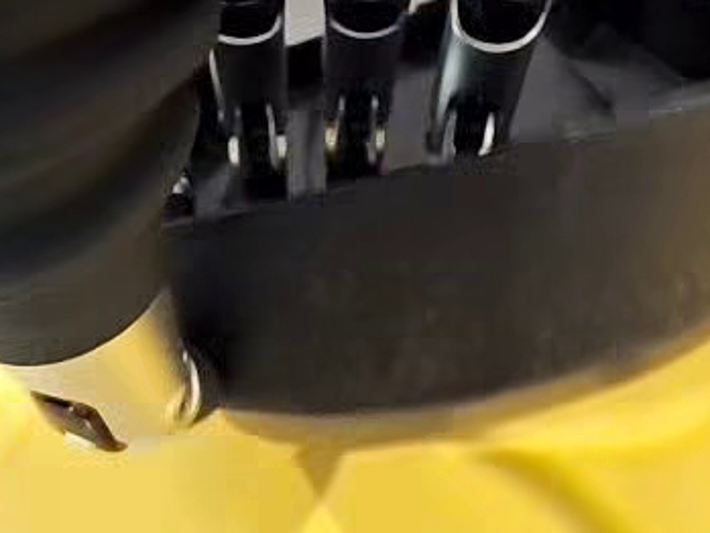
> closest to cam between the spot at x=475, y=428 and the spot at x=367, y=279?
The spot at x=367, y=279.
> Which is the far one, the spot at x=373, y=88 or the spot at x=167, y=383?
The spot at x=373, y=88.
> Work out how far the spot at x=127, y=200 is from the camera's viewpoint.
Roughly 2.6 in.
> Tell me how far it is between the spot at x=251, y=464 and the spot at x=127, y=200.
Roughly 3.5 in.
> Next, the distance between the spot at x=373, y=88 and the spot at x=485, y=481.
Roughly 3.2 in.
> What depth would a depth sensor at the camera report for the spot at x=485, y=481?
Roughly 4.7 in.
> I want to know how far the spot at x=251, y=464 is from the camera.
Roughly 5.5 in.
